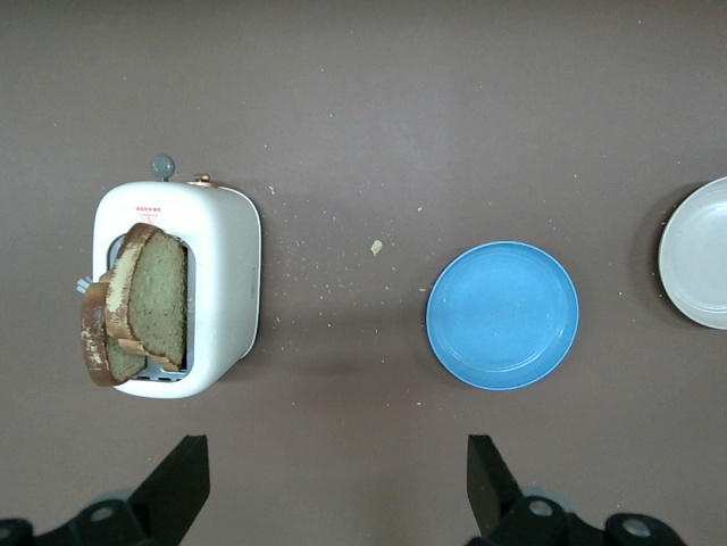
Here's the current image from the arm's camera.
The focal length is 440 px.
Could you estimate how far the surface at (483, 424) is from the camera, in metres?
0.620 metres
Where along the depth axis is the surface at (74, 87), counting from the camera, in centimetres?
56.7 centimetres
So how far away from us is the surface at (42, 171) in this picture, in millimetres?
584 millimetres
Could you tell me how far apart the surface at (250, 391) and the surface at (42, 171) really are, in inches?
16.0 inches
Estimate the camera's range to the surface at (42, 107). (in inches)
22.5 inches
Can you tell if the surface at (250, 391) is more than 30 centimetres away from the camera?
yes
